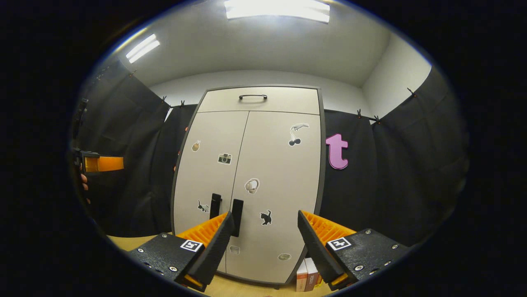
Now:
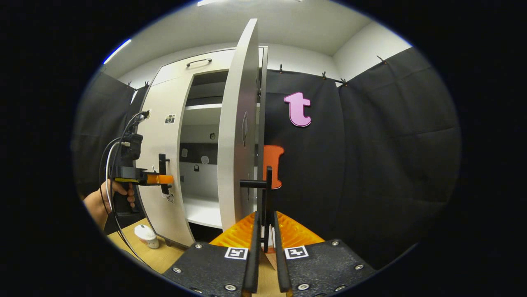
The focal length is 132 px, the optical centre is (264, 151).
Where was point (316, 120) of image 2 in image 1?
[352, 162]
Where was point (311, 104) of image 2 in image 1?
[348, 146]
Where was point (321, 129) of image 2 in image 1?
[356, 170]
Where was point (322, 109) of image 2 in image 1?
[358, 150]
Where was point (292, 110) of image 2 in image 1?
[332, 153]
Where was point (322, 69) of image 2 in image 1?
[356, 105]
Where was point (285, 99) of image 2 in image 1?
[325, 141]
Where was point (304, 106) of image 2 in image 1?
[343, 148]
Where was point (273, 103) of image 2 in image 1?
hidden
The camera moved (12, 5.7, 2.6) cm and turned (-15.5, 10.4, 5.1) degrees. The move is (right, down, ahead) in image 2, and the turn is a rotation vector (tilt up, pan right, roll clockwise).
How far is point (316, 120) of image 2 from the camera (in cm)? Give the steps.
Match in image 1: (352, 162)
Lens distortion: too large to triangulate
Depth by eye ~ 91.2 cm
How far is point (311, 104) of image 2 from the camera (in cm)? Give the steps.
Match in image 1: (348, 146)
Lens distortion: too large to triangulate
Depth by eye ~ 92.3 cm
